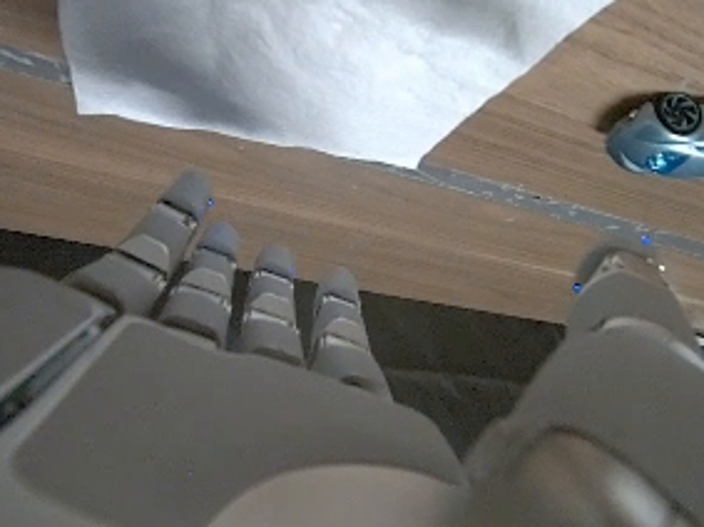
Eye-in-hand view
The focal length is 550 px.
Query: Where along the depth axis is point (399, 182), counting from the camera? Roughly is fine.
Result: Looks like 28 cm.
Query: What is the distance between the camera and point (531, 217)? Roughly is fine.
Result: 32 cm from the camera.
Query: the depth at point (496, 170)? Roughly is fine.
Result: Roughly 26 cm from the viewpoint.
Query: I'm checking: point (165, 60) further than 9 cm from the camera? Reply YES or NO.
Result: YES.
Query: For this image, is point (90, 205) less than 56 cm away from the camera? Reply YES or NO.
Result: YES.
